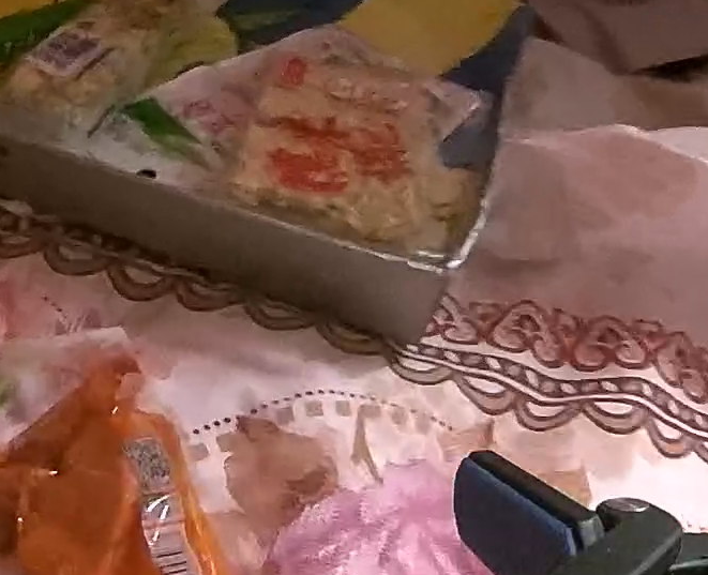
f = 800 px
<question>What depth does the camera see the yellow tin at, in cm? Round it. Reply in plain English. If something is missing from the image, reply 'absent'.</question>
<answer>absent</answer>
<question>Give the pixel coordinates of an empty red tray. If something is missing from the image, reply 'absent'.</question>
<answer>absent</answer>
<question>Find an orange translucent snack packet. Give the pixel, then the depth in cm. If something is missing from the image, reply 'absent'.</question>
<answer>(104,524), 18 cm</answer>
